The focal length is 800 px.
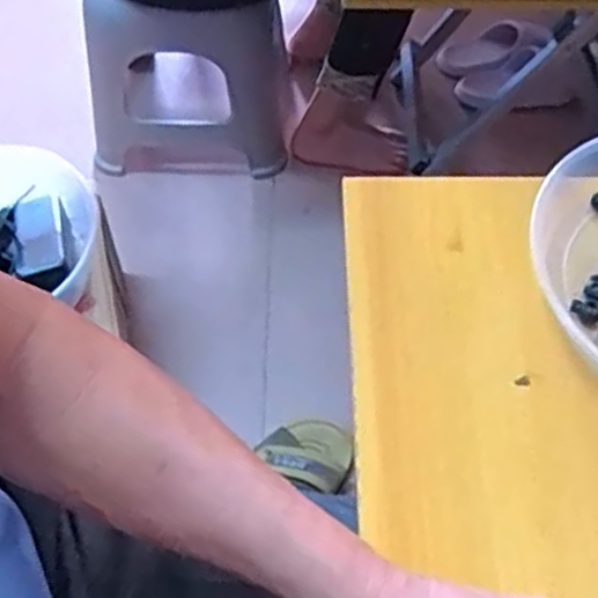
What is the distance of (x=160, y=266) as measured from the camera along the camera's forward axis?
1347 mm

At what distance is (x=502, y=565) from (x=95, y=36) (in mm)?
943

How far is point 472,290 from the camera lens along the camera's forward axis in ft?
1.760

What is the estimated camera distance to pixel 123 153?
1.297m

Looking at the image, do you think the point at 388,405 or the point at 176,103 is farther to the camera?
the point at 176,103

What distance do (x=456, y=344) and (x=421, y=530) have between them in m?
0.116

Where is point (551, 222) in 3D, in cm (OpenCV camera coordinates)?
(17.8, -5.5, 56.1)

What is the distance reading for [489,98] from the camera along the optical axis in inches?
53.18

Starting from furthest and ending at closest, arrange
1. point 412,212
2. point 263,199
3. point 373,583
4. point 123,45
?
point 263,199, point 123,45, point 412,212, point 373,583

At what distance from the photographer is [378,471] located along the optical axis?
479 millimetres

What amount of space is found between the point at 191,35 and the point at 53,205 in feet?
1.073

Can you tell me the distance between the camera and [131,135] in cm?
128.4

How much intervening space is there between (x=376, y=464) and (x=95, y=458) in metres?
0.163

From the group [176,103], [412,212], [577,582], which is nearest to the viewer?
[577,582]

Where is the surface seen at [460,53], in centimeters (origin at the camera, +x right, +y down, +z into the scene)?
(30.9, -46.8, 147.7)

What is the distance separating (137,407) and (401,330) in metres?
0.189

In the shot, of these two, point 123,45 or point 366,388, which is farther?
point 123,45

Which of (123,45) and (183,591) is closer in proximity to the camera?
(183,591)

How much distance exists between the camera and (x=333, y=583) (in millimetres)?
383

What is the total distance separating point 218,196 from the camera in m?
1.287

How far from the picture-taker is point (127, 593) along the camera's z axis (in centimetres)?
51.5

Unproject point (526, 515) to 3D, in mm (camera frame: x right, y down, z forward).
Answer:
(127, 118, 465)

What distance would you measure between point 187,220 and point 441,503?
91.5 cm
